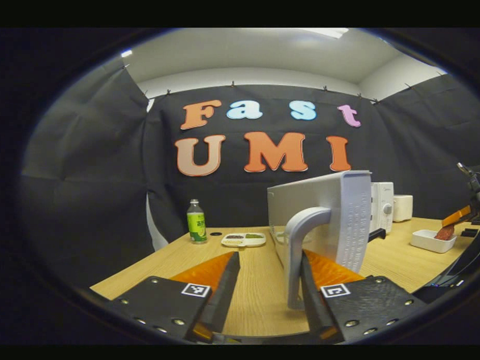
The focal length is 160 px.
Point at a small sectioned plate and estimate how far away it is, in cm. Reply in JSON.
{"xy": [251, 239], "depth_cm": 61.5}
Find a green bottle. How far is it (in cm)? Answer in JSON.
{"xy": [196, 214], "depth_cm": 55.7}
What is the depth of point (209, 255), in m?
0.455
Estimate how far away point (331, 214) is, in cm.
13.7
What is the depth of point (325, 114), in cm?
112.2
